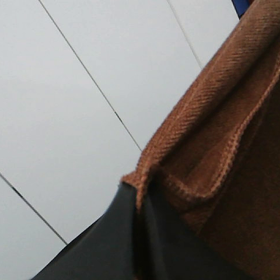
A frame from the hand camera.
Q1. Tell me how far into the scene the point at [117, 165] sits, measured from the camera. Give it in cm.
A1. 100.7 centimetres

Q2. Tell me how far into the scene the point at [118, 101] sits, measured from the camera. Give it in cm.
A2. 95.3 centimetres

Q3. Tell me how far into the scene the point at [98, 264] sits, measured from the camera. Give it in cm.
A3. 6.5 centimetres

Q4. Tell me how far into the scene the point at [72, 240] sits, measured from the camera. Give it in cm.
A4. 98.9 centimetres

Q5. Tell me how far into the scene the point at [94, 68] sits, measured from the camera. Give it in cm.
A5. 89.0 centimetres

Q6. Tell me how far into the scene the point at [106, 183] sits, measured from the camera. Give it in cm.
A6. 100.5 centimetres

